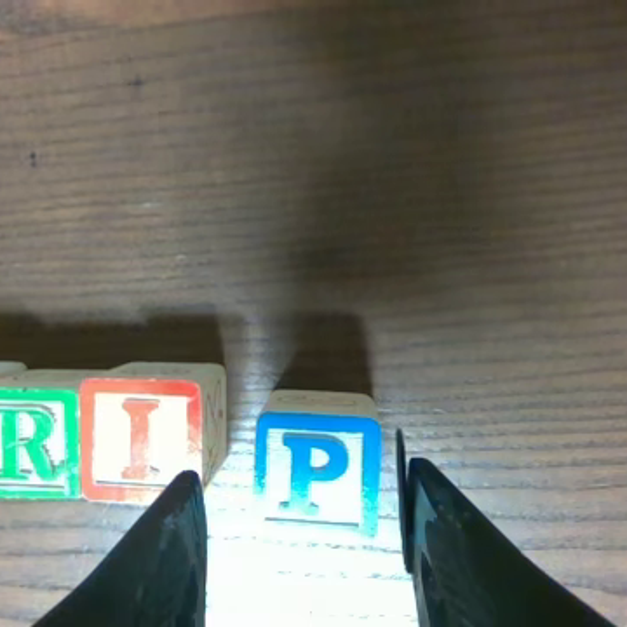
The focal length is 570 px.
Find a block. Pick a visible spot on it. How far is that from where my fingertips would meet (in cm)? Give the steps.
Where the fingertips would meet: at (291, 518), depth ≈ 9.5 cm
Block: at (319, 436), depth ≈ 13.1 cm
Forward = object depth - fingertip depth = 13.1 - 9.5 = 3.6 cm
Right of the fingertips ≈ 0.7 cm
Down from the fingertips ≈ -0.6 cm
Distance = sqrt(forward^2 + right^2 + down^2) = sqrt(3.6^2 + 0.7^2 + (-0.6)^2) = 3.7 cm
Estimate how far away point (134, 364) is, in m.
0.162
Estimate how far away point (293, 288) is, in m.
0.162
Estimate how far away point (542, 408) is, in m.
0.157
